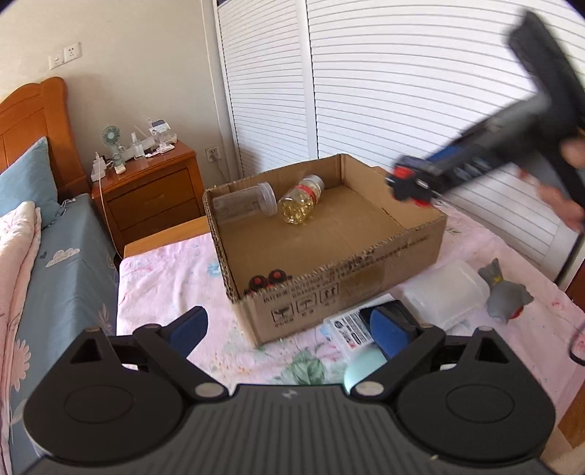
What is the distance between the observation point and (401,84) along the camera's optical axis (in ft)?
1.653

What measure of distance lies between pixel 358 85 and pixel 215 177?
116.0cm

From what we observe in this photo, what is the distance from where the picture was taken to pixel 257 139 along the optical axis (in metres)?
1.259

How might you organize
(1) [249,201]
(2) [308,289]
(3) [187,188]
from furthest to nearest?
(3) [187,188], (1) [249,201], (2) [308,289]

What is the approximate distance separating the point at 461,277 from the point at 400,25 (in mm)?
543

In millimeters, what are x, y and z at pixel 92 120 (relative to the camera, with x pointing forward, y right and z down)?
(974, -969, -617)

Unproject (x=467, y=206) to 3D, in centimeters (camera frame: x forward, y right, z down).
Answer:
(51.3, 39.9, -8.8)

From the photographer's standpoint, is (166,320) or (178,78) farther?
(178,78)

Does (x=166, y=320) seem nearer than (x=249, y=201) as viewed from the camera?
Yes

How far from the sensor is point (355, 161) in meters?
0.429

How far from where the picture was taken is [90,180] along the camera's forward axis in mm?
995

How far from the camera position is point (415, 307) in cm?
25.4

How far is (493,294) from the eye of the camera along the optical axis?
23.5 cm

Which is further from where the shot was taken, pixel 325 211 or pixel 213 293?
pixel 325 211

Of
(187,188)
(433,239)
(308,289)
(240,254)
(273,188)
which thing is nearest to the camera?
(308,289)

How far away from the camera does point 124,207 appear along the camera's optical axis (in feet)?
3.170

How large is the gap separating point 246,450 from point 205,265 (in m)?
0.351

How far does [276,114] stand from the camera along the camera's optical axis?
101.9 cm

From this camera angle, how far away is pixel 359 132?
0.691 meters

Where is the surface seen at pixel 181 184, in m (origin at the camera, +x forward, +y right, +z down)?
(1.083, -0.461, -0.264)

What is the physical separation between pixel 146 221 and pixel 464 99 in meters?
1.185

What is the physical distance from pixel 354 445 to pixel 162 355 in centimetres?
6.1

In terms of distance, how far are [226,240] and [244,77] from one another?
105.3cm
